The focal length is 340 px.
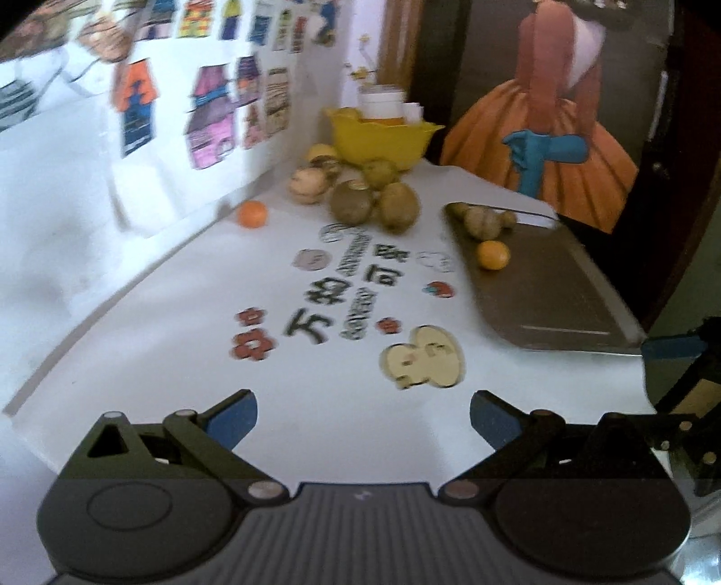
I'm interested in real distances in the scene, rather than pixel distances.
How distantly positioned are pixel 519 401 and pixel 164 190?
0.34 m

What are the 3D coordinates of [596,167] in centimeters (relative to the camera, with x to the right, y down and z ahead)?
(67.2, -41.7, 72.5)

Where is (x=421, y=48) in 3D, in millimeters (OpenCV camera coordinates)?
(153, -695, 672)

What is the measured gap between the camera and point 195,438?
7.7cm

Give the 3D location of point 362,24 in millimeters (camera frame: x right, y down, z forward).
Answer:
(-1, -600, 507)

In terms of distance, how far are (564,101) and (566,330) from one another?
2.512 ft

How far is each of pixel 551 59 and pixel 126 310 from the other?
102.0cm

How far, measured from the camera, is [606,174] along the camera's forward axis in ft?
2.38

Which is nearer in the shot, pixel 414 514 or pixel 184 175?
pixel 414 514

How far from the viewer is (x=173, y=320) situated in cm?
23.2

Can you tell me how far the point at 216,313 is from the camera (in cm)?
24.6

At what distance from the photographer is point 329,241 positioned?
1.168 feet

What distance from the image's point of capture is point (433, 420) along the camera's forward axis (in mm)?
202

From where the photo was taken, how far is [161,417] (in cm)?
17.1

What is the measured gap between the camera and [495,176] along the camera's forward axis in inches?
33.44

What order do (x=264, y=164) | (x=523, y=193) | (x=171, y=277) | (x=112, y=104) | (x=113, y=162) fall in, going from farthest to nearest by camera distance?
(x=523, y=193) → (x=264, y=164) → (x=171, y=277) → (x=113, y=162) → (x=112, y=104)

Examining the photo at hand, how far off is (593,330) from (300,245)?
1.061ft

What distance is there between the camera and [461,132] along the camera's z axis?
0.80 meters

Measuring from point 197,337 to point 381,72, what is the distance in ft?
2.12

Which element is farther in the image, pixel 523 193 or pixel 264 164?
pixel 523 193

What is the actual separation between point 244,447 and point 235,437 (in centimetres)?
7.4

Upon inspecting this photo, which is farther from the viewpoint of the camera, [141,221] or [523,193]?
[523,193]

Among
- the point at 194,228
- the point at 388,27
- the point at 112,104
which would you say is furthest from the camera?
the point at 388,27
